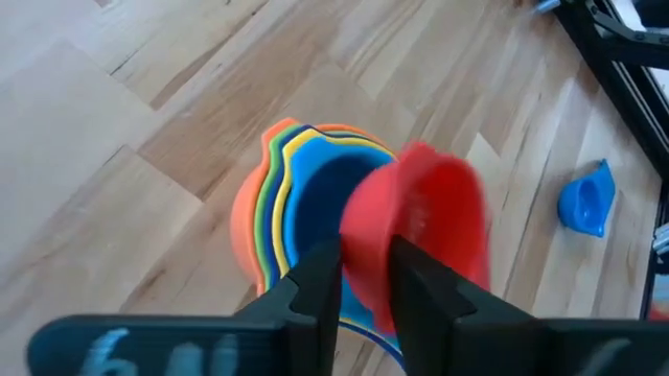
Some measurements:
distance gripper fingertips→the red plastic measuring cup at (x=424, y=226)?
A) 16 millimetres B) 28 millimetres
B)
